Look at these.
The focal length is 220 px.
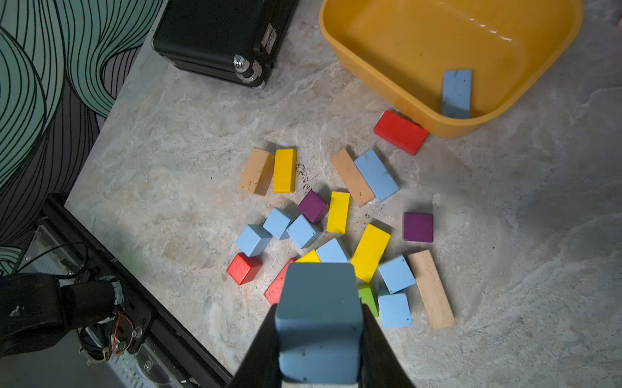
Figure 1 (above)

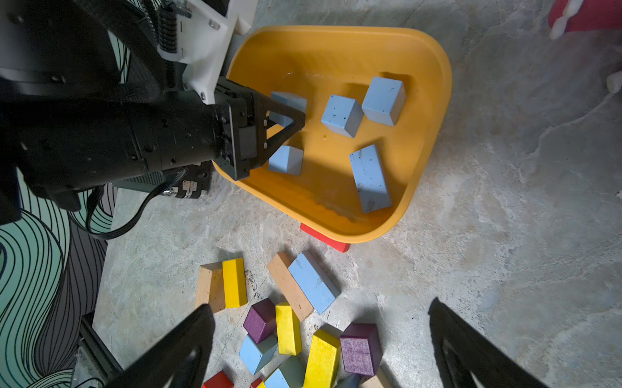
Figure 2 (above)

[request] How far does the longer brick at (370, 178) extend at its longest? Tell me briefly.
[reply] Approximately 5.9 cm.
